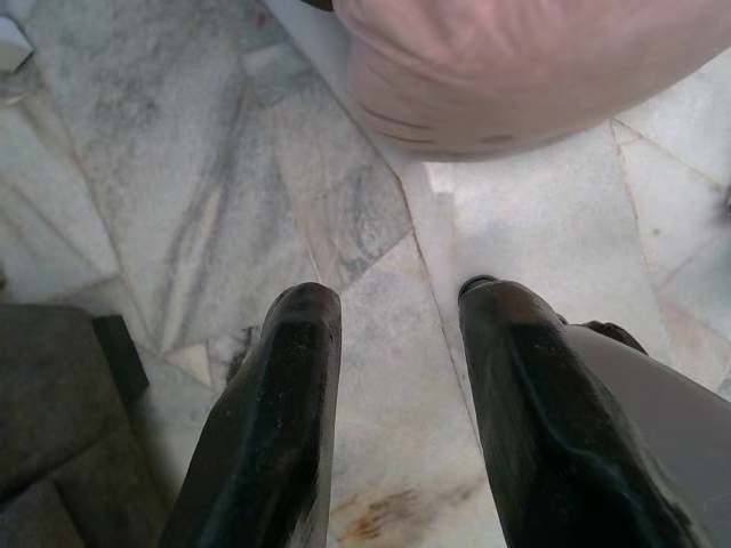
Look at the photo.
Prompt: How far is the point at (255, 114) from where the picture was taken, in centimeters?
Response: 63.1cm

Prompt: Report the point-to-point distance between the point at (181, 259) and the point at (467, 262). Report lengths in centimeters.
Response: 41.3cm

Prompt: Which one is deeper in the image, the point at (181, 259) or the point at (488, 465)?
Response: the point at (181, 259)

Prompt: How far does the camera sit from the point at (467, 262), in centimeters?
Response: 61.4cm

Prompt: between the point at (71, 155) and the point at (620, 311) which is further from camera
Response: the point at (71, 155)

Prompt: Compute the norm of the vector from the point at (620, 311) to the point at (286, 86). Report lengths in centimeters.
Response: 53.2cm

